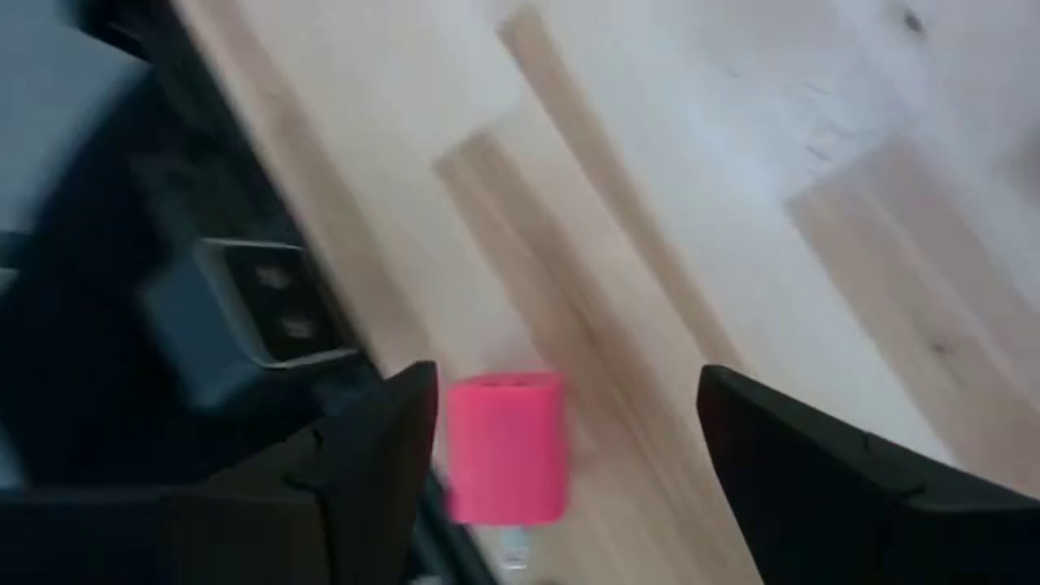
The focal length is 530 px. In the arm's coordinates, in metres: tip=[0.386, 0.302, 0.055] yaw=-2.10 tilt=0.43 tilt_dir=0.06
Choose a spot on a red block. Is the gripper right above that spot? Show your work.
Red block: at (507, 444)
Going straight down, the gripper lands at: (600, 353)
Offset right in the image: about -0.021 m
Offset up in the image: about -0.020 m
Image right, in the arm's axes = (cos(yaw), sin(yaw)) = (cos(-2.10), sin(-2.10)) = (-0.505, -0.863)
Image up, in the arm's axes = (-sin(yaw), cos(yaw)) = (0.863, -0.505)
Move = offset right * image right + offset up * image up = -0.021 * (-0.505, -0.863) + (-0.020) * (0.863, -0.505) = (-0.007, 0.028) m
Goal = tip + move = (0.386, 0.302) + (-0.007, 0.028) = (0.379, 0.330) m
Distance to move = sqrt((-0.007)^2 + 0.028^2) = 0.029 m
Lined up (within 0.02 m)? 0.029 >= 0.02, so no
